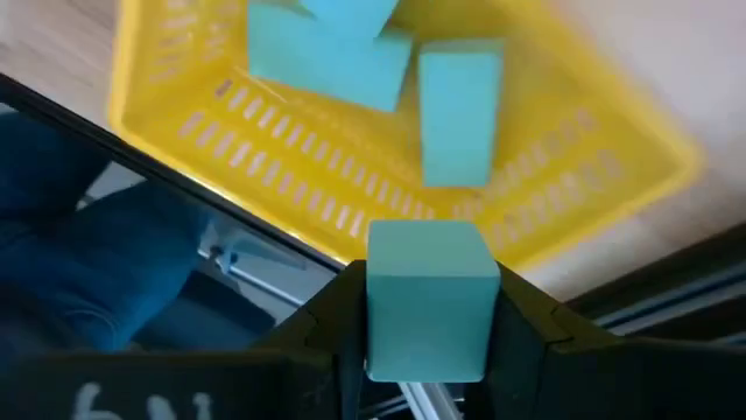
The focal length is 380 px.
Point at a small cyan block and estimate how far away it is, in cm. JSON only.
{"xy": [434, 270], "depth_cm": 8.4}
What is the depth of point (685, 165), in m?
0.111
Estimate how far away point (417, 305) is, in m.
0.084
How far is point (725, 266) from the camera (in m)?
0.188
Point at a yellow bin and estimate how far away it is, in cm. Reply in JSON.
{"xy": [309, 158], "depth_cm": 17.4}
